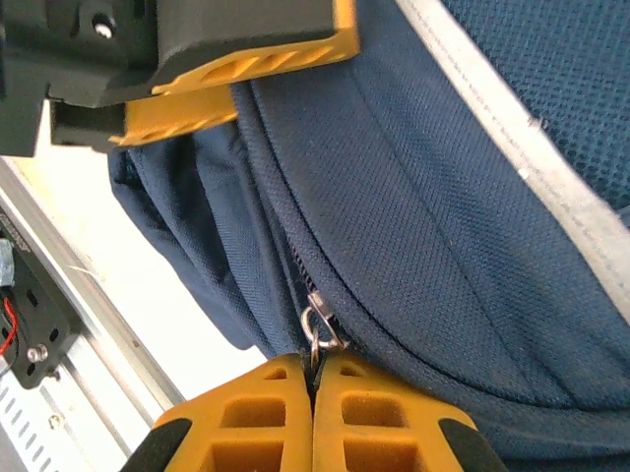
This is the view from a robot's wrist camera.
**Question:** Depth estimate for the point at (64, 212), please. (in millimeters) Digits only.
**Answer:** 284

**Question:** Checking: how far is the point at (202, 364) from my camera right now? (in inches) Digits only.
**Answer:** 9.2

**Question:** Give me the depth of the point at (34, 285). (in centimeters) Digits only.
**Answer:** 27.9

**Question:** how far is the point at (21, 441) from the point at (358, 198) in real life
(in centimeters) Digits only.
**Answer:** 35.0

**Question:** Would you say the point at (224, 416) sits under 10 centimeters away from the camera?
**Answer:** Yep.

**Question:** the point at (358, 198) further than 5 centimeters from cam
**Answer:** Yep.

